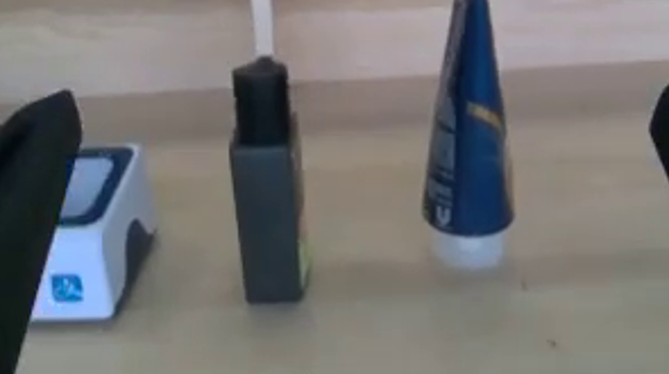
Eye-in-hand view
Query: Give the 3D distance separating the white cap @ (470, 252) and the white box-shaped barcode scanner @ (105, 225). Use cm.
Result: Roughly 21.2 cm in a straight line.
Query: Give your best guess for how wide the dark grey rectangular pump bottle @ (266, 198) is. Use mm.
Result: roughly 37 mm
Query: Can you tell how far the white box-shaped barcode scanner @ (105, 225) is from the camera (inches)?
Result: The depth is 16.4 in.
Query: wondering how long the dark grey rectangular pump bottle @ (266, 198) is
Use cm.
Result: That's around 14.1 cm.
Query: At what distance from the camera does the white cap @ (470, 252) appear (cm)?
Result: I'd estimate 43.8 cm.
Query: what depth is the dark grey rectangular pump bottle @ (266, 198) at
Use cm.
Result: Close to 39.9 cm.
